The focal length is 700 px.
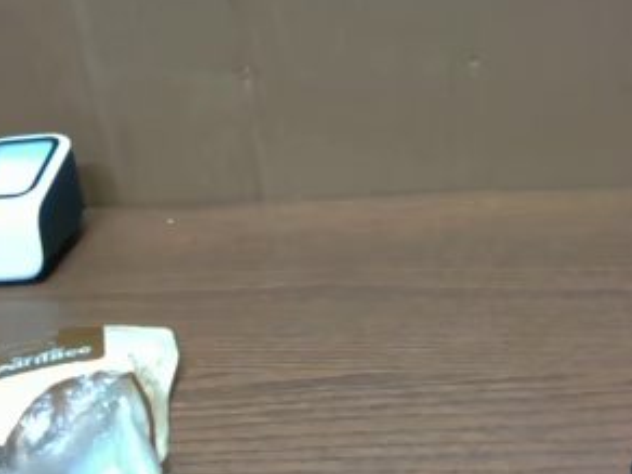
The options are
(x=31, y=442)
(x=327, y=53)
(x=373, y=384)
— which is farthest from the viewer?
(x=327, y=53)

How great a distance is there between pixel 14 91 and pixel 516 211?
0.470m

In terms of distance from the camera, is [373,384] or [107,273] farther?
[107,273]

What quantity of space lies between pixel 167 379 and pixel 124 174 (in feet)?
1.031

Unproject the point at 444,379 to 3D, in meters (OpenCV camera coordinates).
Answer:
(0.072, 0.080, 0.396)

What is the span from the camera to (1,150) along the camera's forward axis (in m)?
0.602

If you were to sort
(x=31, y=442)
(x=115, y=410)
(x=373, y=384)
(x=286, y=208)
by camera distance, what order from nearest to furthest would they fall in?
1. (x=31, y=442)
2. (x=115, y=410)
3. (x=373, y=384)
4. (x=286, y=208)

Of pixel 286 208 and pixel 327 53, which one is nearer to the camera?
pixel 327 53

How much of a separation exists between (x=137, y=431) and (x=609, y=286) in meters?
0.307

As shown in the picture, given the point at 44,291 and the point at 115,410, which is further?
the point at 44,291

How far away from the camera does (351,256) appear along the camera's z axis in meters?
0.540

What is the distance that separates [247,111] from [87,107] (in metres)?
0.155

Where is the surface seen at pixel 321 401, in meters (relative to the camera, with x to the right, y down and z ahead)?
(0.003, 0.091, 0.392)

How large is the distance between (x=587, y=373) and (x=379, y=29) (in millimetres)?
319

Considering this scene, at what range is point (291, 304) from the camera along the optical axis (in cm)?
48.8

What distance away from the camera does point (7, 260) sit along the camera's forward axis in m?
0.546

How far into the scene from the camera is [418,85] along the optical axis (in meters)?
0.586

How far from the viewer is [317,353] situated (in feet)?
1.419

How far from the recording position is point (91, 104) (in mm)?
644

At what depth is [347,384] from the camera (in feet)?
1.323

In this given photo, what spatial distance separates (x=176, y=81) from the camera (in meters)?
0.620

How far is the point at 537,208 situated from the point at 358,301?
7.58 inches

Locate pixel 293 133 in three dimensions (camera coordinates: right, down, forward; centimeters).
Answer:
(-2.1, -9.2, 62.3)
